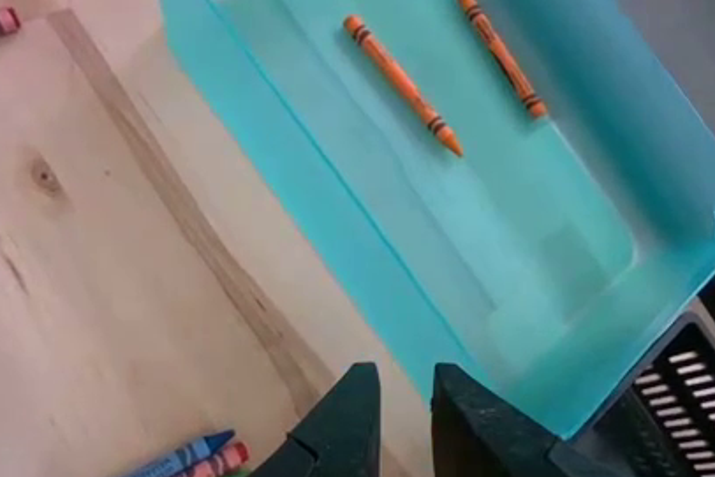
1. In a Cartesian frame with y pointing up over the image, would subtracting the y of the orange crayon at (397,76) from the y of the blue crayon at (201,449) give a positive or negative number?
1) negative
2) positive
1) negative
2. Cropping slivers off the image's lower edge, which object is lost sooner, the orange crayon at (397,76) or the blue crayon at (201,449)?
1) the blue crayon
2) the orange crayon
1) the blue crayon
3. To swap the orange crayon at (397,76) and the blue crayon at (201,449), which way should someone at the camera slide the orange crayon at (397,76), right or left?
1) right
2) left
2) left
4. From the camera's view, to sweep the blue crayon at (201,449) away from the gripper, do you sweep to the left?
1) no
2) yes
2) yes
